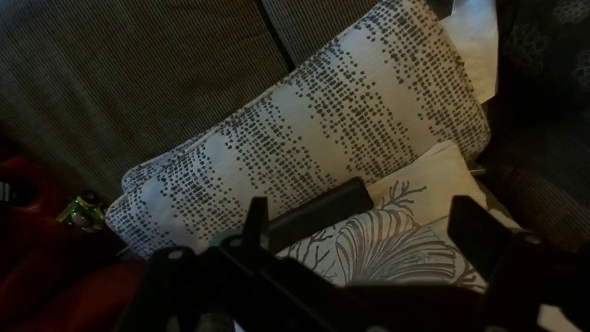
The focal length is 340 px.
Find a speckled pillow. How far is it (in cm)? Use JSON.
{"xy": [375, 100], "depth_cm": 44.7}
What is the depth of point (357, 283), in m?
0.420
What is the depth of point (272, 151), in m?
0.454
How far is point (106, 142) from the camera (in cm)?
60.0
